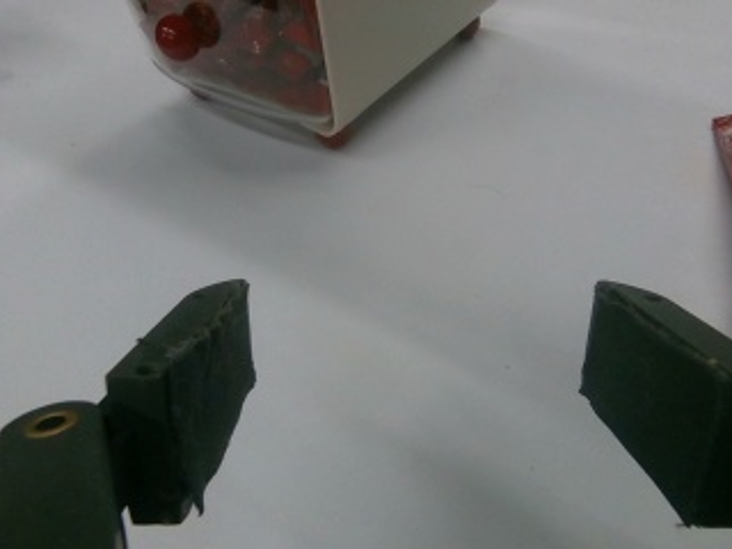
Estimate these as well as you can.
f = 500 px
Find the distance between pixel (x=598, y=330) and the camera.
90 mm
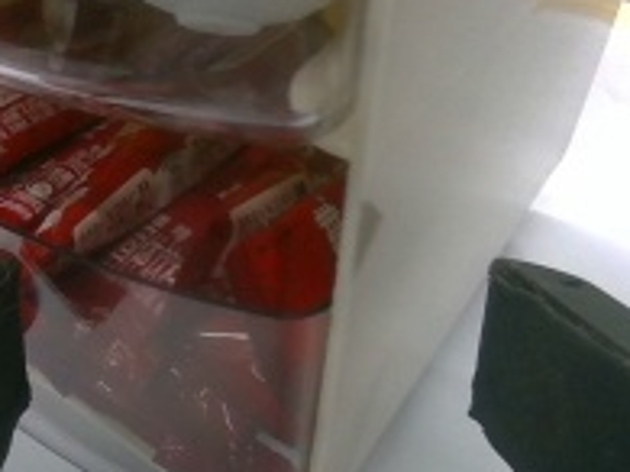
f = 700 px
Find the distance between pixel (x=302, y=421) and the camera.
88 mm
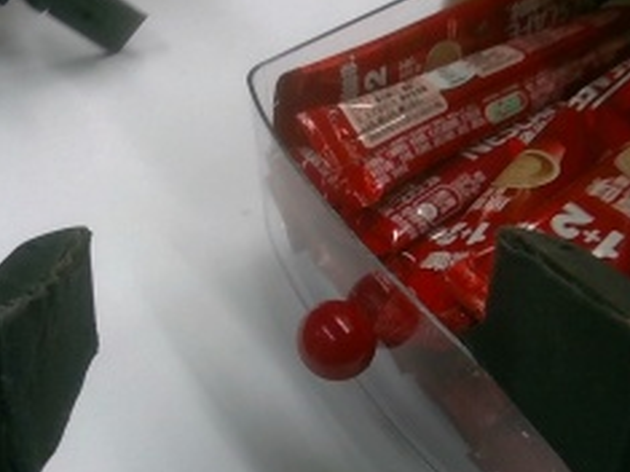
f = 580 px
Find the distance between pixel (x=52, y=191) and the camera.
205 mm
